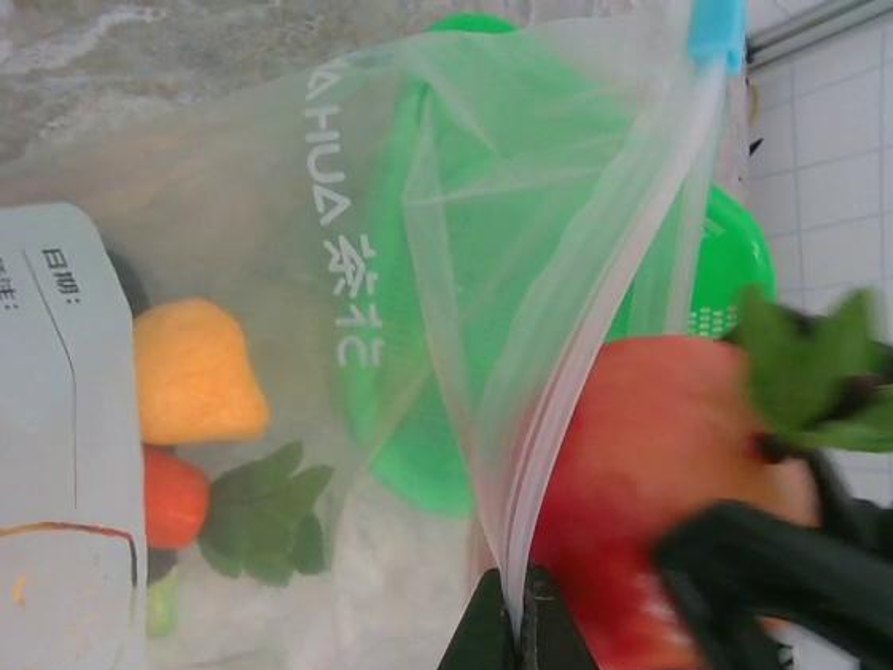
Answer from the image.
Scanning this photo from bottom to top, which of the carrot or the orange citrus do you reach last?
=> the orange citrus
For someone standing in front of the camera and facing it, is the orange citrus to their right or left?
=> right
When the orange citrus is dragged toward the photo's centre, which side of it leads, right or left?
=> right
